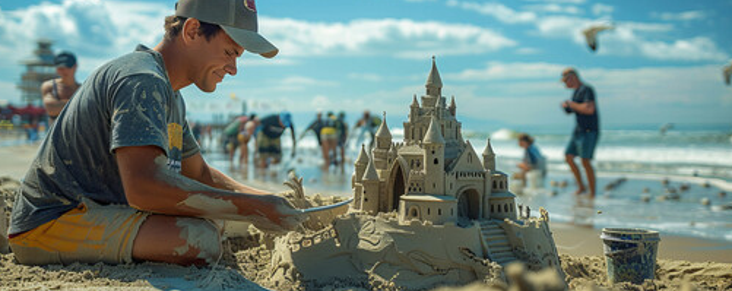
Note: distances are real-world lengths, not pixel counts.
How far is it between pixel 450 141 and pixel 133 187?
2.62 metres

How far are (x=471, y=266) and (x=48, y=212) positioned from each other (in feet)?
8.25

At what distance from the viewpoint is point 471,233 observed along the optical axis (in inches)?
158

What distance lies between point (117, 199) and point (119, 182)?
104mm

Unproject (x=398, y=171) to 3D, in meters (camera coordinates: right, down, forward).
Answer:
(0.25, 0.21, 4.64)

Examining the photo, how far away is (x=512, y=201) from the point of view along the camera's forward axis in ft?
14.8

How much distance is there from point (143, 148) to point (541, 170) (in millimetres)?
11459

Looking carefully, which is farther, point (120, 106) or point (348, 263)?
point (348, 263)

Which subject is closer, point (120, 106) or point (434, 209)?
point (120, 106)

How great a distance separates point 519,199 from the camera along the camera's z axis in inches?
432

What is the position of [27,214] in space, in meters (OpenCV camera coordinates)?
(-1.83, 0.37, 3.19)

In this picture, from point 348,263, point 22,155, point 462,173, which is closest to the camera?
point 348,263

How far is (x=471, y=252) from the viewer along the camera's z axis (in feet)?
12.9

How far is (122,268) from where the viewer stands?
3069mm

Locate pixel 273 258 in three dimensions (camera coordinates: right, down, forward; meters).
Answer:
(-0.61, 0.75, 3.92)

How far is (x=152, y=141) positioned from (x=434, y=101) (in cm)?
249

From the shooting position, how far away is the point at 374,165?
4762mm

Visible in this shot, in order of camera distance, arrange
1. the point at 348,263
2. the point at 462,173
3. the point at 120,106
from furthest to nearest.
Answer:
the point at 462,173, the point at 348,263, the point at 120,106

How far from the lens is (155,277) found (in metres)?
2.96

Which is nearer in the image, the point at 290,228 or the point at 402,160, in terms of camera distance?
the point at 290,228

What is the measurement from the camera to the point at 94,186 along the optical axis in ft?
10.6

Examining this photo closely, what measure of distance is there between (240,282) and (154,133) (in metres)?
0.87

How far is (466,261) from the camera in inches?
152
